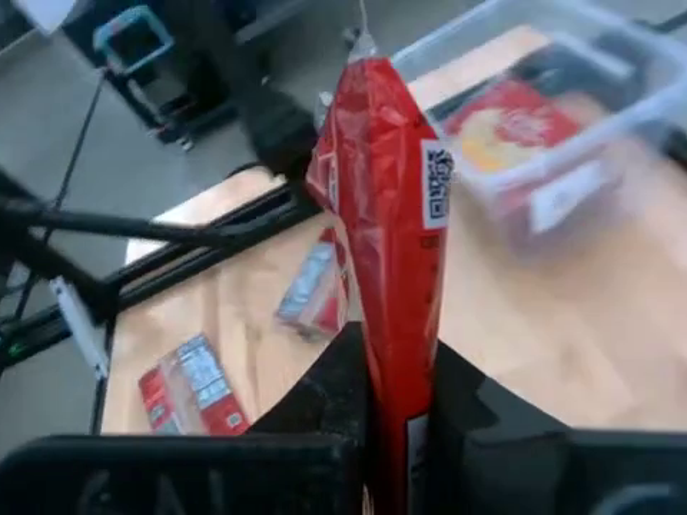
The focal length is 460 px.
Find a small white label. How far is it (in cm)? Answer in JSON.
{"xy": [556, 199], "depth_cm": 38.7}
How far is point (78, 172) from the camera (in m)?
3.209
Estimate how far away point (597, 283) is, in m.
0.420
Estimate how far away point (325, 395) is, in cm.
6.8
